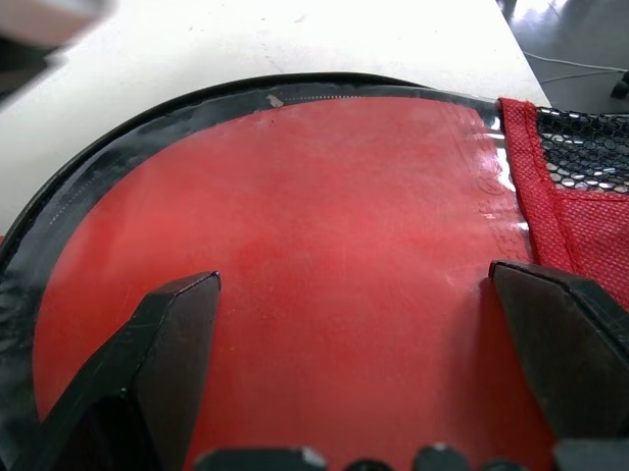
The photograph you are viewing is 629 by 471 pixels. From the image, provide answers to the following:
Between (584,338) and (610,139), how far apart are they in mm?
100

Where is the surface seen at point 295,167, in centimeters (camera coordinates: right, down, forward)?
(-0.6, -2.2, 13.2)

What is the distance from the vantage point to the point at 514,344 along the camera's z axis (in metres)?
0.094

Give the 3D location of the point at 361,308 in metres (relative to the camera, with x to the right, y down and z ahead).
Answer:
(0.012, 0.019, 0.104)

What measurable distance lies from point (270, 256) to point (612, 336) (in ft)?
0.261

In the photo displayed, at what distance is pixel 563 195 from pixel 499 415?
2.84 inches

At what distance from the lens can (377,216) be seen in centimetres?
12.0

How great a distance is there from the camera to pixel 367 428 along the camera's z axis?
3.51 inches

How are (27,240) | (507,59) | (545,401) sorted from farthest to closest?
(507,59), (27,240), (545,401)

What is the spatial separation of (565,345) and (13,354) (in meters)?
0.124

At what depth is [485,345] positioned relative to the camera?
0.096 metres

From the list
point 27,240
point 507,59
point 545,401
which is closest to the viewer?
point 545,401

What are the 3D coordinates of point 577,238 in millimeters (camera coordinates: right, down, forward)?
(75, 1, 114)

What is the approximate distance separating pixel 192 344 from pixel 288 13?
229 millimetres

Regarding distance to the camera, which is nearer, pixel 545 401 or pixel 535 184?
pixel 545 401

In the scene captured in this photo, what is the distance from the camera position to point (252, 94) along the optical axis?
0.502 ft

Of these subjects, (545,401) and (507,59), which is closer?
(545,401)

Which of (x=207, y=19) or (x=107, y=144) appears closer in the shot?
(x=107, y=144)

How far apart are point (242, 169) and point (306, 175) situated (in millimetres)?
22

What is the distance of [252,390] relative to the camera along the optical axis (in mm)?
94

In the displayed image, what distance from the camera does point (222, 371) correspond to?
97mm

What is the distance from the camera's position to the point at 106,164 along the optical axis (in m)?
0.135

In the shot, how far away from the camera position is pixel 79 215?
0.406 feet
